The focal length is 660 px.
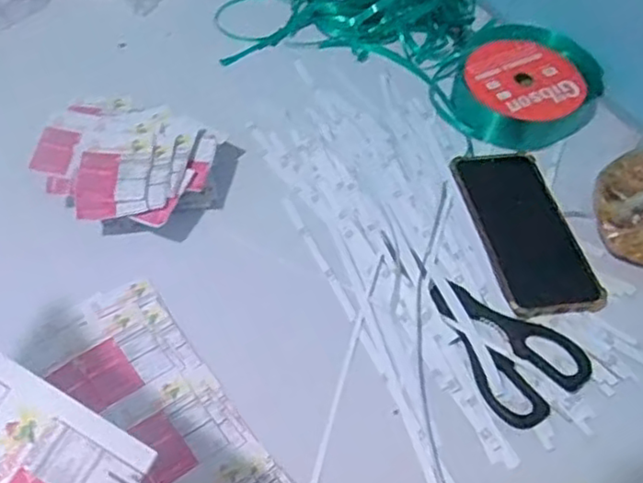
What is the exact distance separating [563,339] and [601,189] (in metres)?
0.149

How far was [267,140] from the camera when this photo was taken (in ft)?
2.106

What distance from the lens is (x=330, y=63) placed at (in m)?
0.720

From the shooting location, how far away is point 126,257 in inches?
21.66

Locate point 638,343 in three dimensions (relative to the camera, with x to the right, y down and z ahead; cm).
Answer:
(24.4, 8.0, 53.3)

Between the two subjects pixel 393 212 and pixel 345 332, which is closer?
pixel 345 332

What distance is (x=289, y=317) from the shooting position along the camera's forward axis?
1.723 feet

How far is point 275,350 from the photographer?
0.508 metres

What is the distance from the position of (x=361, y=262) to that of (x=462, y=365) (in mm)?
117

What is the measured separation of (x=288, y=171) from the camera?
61.9cm

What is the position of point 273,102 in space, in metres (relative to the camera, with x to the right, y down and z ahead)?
(-0.049, -0.139, 0.671)

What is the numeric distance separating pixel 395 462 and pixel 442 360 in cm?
8.9

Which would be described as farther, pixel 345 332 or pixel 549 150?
pixel 549 150

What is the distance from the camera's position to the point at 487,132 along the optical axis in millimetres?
664

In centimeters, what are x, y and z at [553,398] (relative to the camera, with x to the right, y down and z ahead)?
(16.9, 11.6, 49.8)

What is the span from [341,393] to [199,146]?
0.802 feet

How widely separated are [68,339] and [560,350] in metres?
0.375

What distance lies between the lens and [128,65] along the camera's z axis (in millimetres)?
686

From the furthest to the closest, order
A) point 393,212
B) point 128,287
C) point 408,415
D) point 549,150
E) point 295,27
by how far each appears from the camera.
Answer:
1. point 295,27
2. point 549,150
3. point 393,212
4. point 128,287
5. point 408,415

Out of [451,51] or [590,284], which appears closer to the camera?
[590,284]

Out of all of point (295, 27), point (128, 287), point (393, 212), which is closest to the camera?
point (128, 287)

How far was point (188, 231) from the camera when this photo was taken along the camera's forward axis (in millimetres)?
569

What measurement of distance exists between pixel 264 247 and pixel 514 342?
0.214 metres
